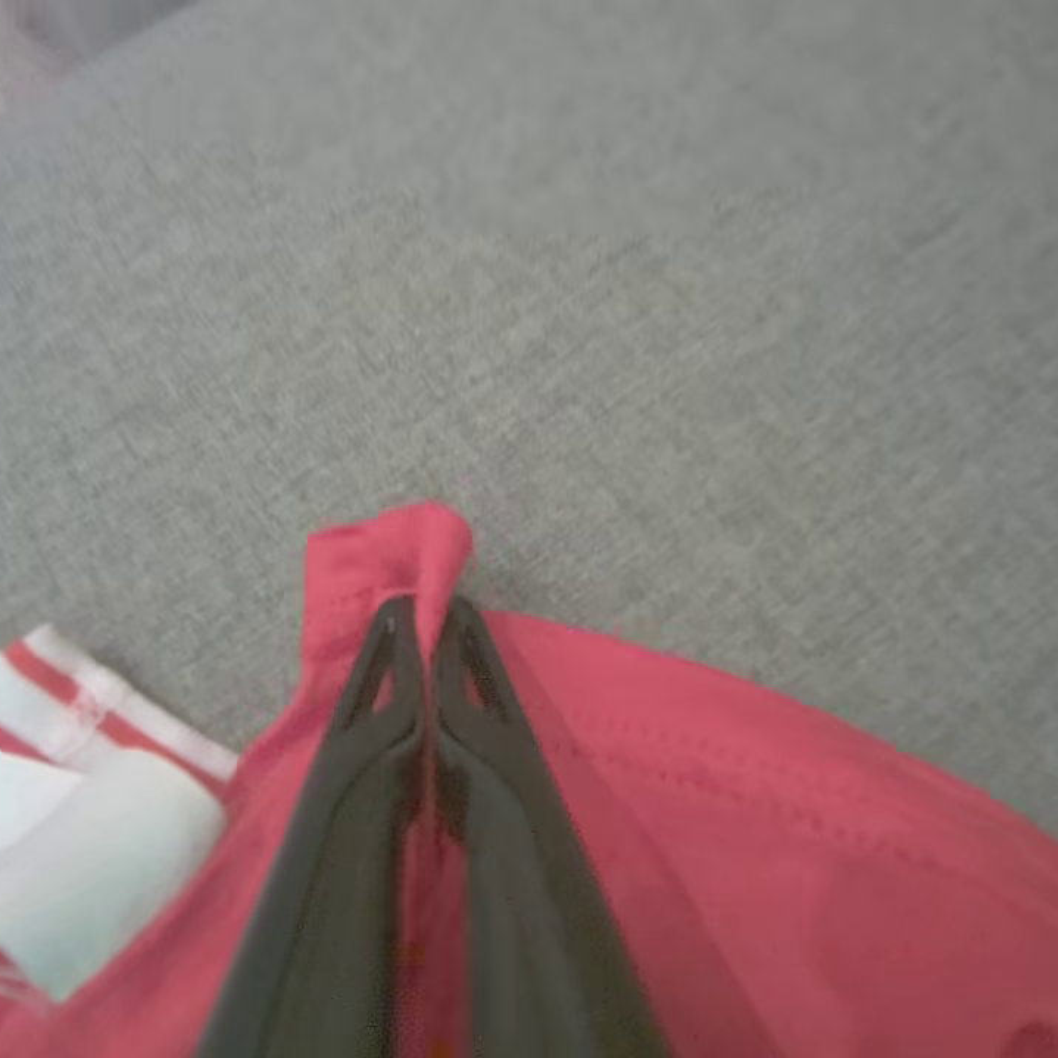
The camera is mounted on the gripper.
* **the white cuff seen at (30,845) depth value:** 9.8 centimetres
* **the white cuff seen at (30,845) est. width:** 2.1 centimetres
